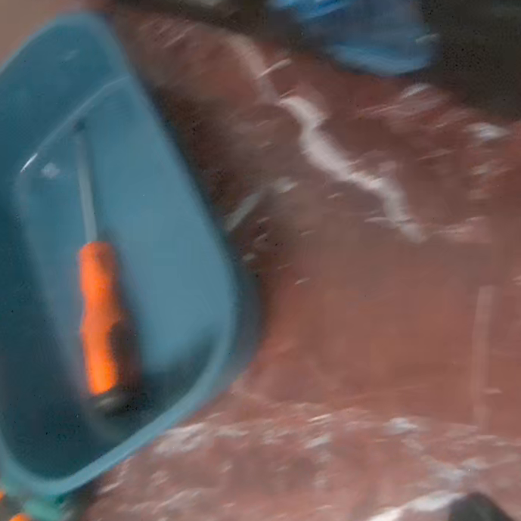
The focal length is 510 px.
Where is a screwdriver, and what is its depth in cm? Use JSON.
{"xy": [101, 324], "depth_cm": 31.7}
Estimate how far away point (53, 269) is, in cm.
37.0
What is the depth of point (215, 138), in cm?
32.8
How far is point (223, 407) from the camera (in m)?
0.29
